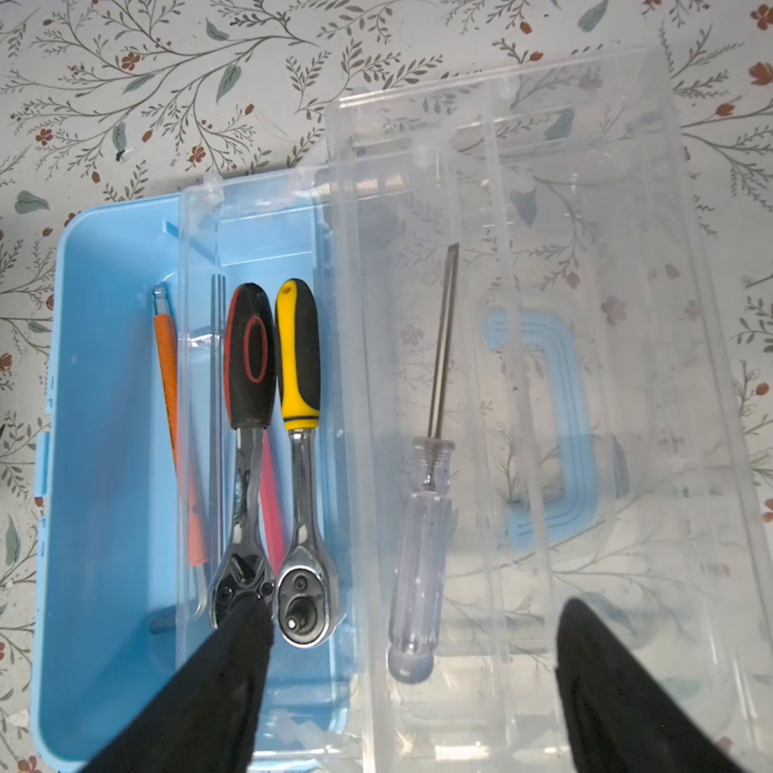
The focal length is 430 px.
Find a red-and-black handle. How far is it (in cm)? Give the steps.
Pixel: (248, 328)
Opposite edges: (247, 427), (254, 283)
Size in the image = sqrt((254 - 247)^2 + (427 - 283)^2) = 144 px
Real size ≈ 6.5 cm
Depth = focal length * real size / size in the image = 430 * 6.5 / 144 = 19.4 cm
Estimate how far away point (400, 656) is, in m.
0.142
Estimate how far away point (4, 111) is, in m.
0.361
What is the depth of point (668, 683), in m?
0.234
